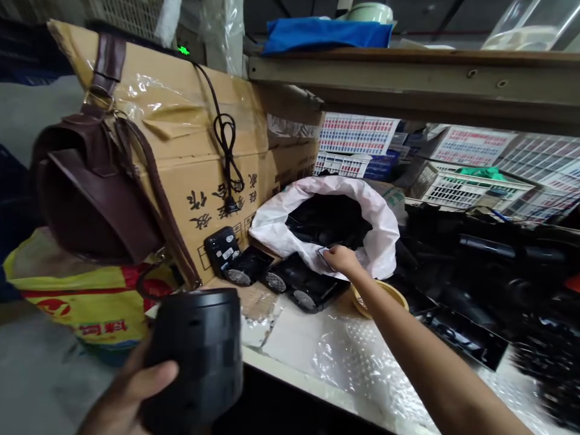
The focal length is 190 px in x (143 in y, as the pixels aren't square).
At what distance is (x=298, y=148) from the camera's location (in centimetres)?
69.8

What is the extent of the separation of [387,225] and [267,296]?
328mm

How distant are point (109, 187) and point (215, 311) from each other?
19.5 cm

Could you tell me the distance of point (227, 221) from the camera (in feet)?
1.304

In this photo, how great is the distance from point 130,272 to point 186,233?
30.7 cm

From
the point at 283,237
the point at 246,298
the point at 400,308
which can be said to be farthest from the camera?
the point at 283,237

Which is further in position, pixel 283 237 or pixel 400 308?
pixel 283 237

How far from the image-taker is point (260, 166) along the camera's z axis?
1.445 feet

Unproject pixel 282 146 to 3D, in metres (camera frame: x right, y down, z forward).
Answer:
(-0.024, -0.278, 0.559)

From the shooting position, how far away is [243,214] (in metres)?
0.457

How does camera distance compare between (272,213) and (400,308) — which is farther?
(272,213)

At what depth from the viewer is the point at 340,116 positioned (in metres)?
1.700

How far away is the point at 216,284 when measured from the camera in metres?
0.417

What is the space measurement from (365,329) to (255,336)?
0.679 ft

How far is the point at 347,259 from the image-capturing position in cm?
39.2

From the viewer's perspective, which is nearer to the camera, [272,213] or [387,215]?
[387,215]

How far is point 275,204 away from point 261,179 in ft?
0.295

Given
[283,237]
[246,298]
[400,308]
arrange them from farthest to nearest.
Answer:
[283,237] → [246,298] → [400,308]

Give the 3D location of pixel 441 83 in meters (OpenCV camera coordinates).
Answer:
(0.198, -0.233, 0.248)

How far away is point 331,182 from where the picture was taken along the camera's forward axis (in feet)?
1.475

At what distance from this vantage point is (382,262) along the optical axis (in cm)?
46.2

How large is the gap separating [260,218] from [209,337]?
36.6 cm

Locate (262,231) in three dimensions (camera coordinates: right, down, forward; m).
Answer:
(-0.072, 0.048, 0.490)
